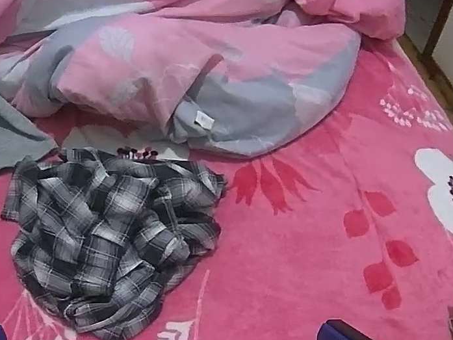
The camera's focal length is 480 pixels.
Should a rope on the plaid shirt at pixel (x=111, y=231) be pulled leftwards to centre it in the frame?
no
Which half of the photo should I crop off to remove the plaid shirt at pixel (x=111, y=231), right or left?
left
